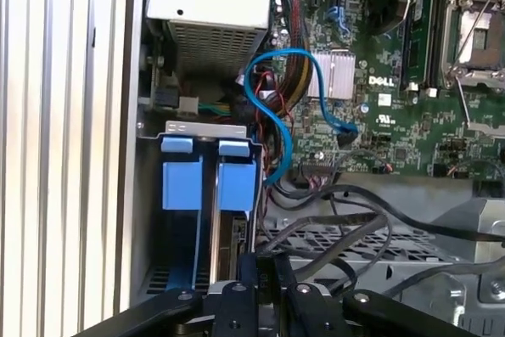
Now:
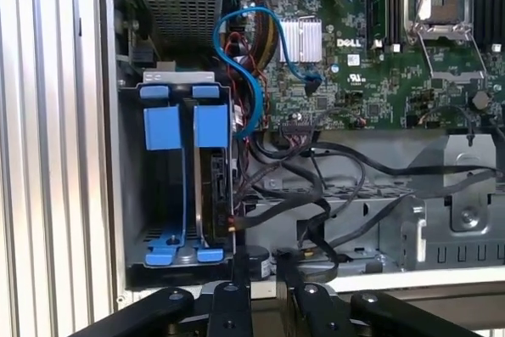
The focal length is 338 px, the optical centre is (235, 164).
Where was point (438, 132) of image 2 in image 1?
[464, 183]
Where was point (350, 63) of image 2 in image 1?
[380, 102]
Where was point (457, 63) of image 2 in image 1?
[493, 112]
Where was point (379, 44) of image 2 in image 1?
[415, 87]
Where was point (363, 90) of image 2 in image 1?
[392, 133]
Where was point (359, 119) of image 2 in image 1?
[385, 164]
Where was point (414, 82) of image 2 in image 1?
[446, 128]
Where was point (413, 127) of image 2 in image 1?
[441, 177]
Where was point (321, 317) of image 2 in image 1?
on the gripper
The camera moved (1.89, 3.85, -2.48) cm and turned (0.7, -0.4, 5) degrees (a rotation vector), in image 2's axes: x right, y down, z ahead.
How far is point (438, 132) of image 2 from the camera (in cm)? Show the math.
In image 1: (464, 183)
Lens distortion: small
Without the rotation = (464, 183) rotated by (-0.7, 0.4, -5) degrees = (469, 167)
Disparity in y = 167 - 132 = 35 px
Pixels from centre = 167 - 164 = 3 px
Depth = (focal length * move down - pixels from centre * move ahead) / disparity = (338 * 3.85 - 3 * (-2.48)) / 35 = (1301.3 - (-7.44)) / 35 = 1308.74 / 35 = 37.4 cm
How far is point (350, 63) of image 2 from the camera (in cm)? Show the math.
In image 1: (380, 102)
Lens distortion: small
Without the rotation = (380, 102) rotated by (-0.7, 0.4, -5) degrees = (377, 94)
Disparity in y = 94 - 63 = 31 px
Pixels from centre = 94 - 164 = -70 px
Depth = (focal length * move down - pixels from centre * move ahead) / disparity = (338 * 3.85 - (-70) * (-2.48)) / 31 = (1301.3 - 173.6) / 31 = 1127.7 / 31 = 36.4 cm
